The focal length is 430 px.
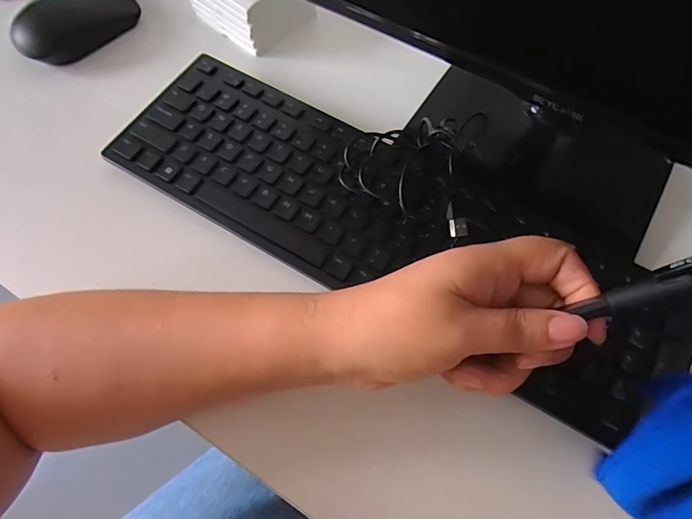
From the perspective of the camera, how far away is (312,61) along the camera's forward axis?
456 millimetres

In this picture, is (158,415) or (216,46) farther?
(216,46)

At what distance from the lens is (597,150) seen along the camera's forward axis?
1.352ft

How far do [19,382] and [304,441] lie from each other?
0.156 metres

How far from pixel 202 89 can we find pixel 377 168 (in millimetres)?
161

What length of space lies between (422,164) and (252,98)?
14.9 cm

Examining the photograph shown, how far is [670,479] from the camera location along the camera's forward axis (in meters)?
0.163

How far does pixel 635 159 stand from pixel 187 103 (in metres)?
0.408

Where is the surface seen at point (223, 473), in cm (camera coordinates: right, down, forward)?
(-12.2, 21.4, 42.7)

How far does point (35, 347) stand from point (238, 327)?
0.100 m

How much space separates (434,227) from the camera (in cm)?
30.4

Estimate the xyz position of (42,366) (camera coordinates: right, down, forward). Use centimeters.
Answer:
(-14.8, 5.3, 21.6)

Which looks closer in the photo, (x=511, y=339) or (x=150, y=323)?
(x=511, y=339)

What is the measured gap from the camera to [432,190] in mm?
322

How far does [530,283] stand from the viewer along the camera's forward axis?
20.0cm

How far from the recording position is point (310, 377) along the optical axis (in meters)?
0.216

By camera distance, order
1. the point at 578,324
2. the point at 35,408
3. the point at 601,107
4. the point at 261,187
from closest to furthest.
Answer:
the point at 578,324
the point at 35,408
the point at 261,187
the point at 601,107

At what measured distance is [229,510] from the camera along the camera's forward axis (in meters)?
0.394

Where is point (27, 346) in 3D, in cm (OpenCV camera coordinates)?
(-15.7, 4.3, 21.8)

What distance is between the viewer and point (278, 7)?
15.24 inches

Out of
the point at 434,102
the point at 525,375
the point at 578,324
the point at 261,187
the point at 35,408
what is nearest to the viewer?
the point at 578,324

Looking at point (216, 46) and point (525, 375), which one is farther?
point (216, 46)

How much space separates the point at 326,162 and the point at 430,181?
8.1cm
